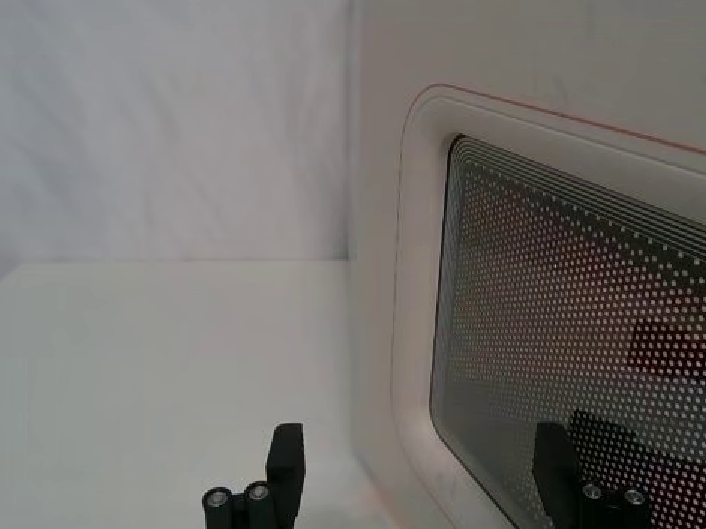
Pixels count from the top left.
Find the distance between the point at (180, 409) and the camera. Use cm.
38.0 cm
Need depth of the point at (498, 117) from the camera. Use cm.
16.9 cm
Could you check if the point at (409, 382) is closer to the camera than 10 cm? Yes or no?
no
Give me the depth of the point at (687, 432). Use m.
0.140 m
